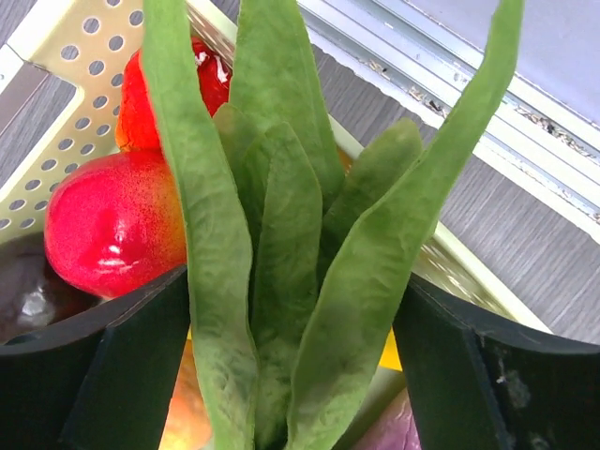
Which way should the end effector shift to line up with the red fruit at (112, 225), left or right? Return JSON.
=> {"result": "left"}
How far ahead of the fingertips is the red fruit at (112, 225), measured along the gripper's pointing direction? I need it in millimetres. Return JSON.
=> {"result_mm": 19}
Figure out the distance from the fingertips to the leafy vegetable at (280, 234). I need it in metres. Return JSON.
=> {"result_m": 0.041}
